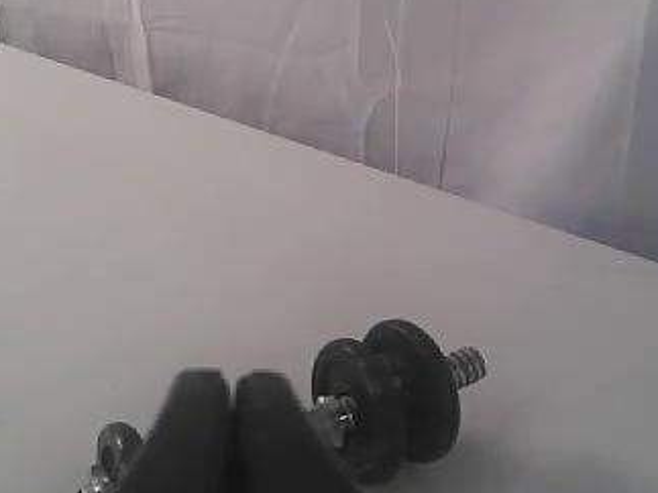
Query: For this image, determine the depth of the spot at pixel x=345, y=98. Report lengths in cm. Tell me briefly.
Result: Its depth is about 94.4 cm.
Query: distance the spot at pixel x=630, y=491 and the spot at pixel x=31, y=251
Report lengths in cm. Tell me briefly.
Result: Approximately 49.1 cm.
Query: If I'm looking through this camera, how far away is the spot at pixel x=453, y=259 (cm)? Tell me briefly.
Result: Somewhere near 85.0 cm.
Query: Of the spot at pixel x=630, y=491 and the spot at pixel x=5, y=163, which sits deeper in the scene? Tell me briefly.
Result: The spot at pixel x=5, y=163 lies farther out.
